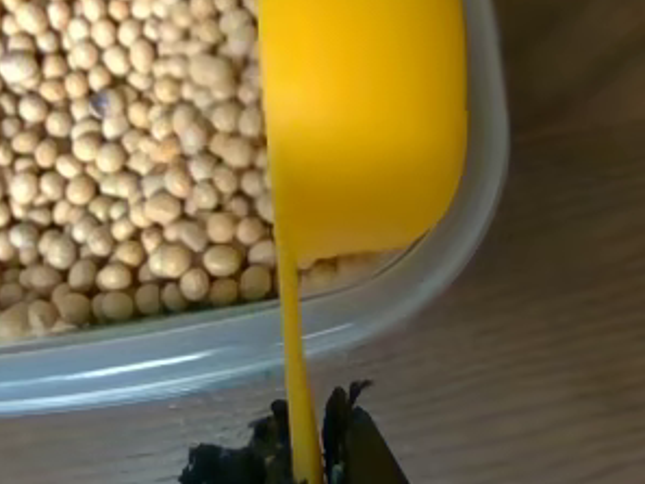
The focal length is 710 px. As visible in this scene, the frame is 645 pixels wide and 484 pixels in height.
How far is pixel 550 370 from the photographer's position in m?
0.19

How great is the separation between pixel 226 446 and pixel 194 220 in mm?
79

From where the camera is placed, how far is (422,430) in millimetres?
195

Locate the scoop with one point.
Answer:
(355, 72)

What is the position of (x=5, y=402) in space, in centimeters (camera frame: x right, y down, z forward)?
(-6.0, 3.1, 13.2)

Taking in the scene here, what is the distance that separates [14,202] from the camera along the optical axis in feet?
0.53

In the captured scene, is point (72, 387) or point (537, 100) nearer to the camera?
point (72, 387)

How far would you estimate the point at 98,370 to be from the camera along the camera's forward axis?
0.13 metres

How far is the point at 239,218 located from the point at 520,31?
10.6 cm

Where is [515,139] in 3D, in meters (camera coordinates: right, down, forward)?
(0.054, -0.029, 0.199)

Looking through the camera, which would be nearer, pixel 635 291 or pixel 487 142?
pixel 487 142

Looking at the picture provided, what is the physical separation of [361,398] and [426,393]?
18mm

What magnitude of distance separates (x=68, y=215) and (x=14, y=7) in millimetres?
53

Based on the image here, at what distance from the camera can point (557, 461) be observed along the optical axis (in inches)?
7.55

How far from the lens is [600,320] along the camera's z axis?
0.19m

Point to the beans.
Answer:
(20, 137)

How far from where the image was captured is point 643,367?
0.19 m

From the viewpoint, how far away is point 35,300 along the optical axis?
0.15 metres
